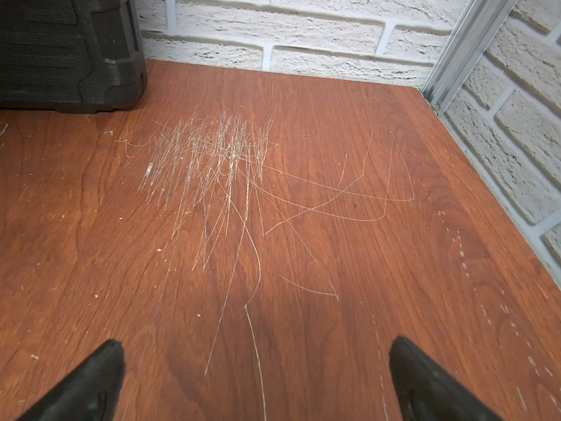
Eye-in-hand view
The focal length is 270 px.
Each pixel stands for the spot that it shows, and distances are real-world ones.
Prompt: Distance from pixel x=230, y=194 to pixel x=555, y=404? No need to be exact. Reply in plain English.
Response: From pixel x=555, y=404 to pixel x=230, y=194 it is 247 mm.

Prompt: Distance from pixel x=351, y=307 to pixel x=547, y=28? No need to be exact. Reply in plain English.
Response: From pixel x=547, y=28 to pixel x=351, y=307 it is 357 mm.

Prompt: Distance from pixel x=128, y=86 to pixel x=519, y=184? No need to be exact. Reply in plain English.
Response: From pixel x=519, y=184 to pixel x=128, y=86 it is 428 mm.

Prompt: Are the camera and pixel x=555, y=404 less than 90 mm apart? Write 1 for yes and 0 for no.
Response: 0

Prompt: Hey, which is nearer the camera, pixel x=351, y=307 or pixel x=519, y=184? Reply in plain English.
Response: Comparing pixel x=351, y=307 with pixel x=519, y=184, the nearer to the camera is pixel x=351, y=307.

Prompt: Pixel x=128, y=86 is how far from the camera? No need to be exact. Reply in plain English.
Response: From the viewpoint of this photo, pixel x=128, y=86 is 243 mm away.

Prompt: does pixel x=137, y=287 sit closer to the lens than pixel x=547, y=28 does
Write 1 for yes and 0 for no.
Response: 1

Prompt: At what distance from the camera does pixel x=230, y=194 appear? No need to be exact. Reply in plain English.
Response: Pixel x=230, y=194 sits 231 mm from the camera.

